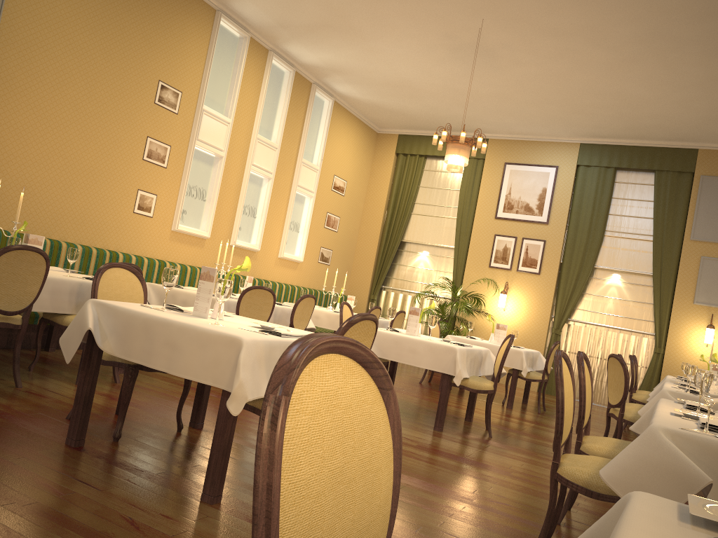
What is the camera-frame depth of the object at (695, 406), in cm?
344.7
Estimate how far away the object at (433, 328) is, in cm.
577.2
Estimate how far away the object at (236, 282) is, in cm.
723.7
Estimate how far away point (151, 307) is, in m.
3.316
